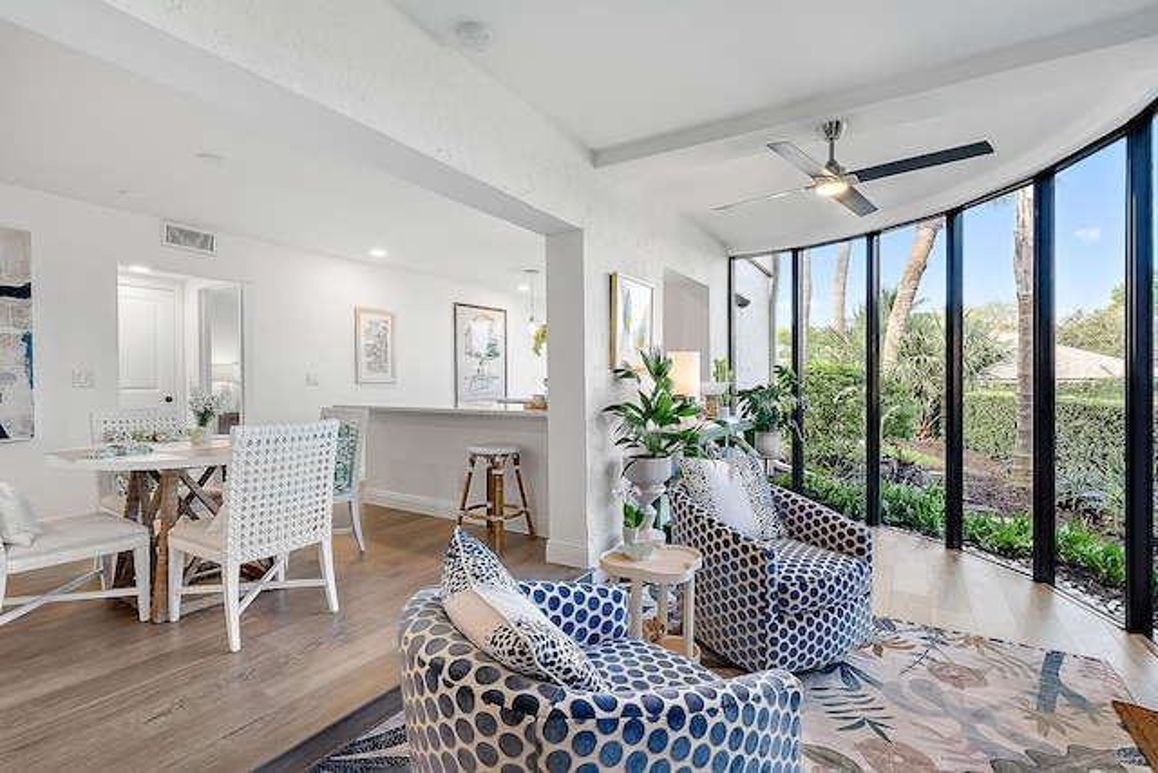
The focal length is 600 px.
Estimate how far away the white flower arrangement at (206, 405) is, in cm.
332.0
